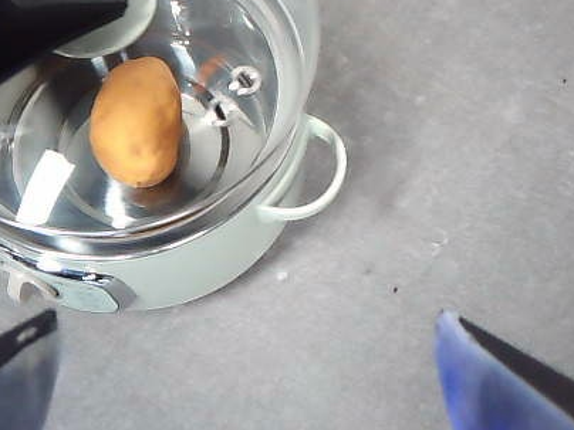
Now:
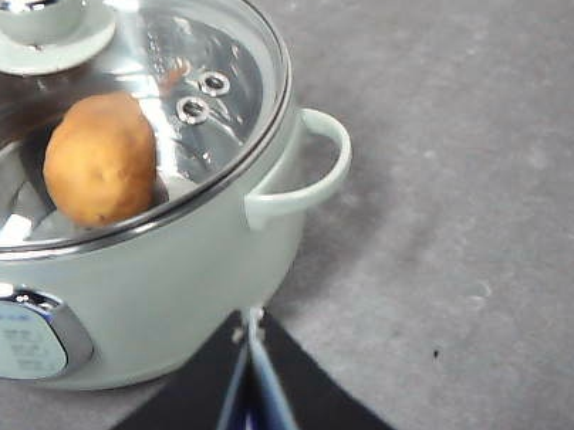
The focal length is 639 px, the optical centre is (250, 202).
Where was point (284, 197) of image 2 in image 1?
[289, 211]
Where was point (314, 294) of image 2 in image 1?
[307, 232]
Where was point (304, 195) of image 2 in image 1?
[305, 211]
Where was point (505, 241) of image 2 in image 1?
[467, 194]
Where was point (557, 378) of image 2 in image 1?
[481, 316]
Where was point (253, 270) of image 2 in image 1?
[261, 237]
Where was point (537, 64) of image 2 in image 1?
[536, 3]
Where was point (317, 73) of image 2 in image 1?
out of view
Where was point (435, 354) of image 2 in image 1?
[395, 289]
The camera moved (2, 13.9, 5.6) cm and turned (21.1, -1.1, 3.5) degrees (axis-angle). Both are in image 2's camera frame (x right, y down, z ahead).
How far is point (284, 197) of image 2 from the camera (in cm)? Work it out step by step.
Same point in image 1: (289, 211)
Lens distortion: small
Without the rotation = (289, 211) rotated by (-21.1, 1.1, -3.5) degrees = (313, 456)
Shift in y = 456 - 197 = 259 px
Pixels from centre = 456 - 202 = 254 px
Depth = (focal length * move down - pixels from centre * move ahead) / shift = (639 * 13.9 - 254 * 5.6) / 259 = (8882.1 - 1422.4) / 259 = 7459.7 / 259 = 28.8 cm
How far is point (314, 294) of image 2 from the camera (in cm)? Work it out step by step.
Same point in image 1: (307, 232)
Lens distortion: small
Without the rotation = (307, 232) rotated by (-21.1, 1.1, -3.5) degrees = (335, 479)
Shift in y = 479 - 294 = 185 px
Pixels from centre = 479 - 202 = 277 px
Depth = (focal length * move down - pixels from centre * move ahead) / shift = (639 * 13.9 - 277 * 5.6) / 185 = (8882.1 - 1551.2) / 185 = 7330.9 / 185 = 39.6 cm
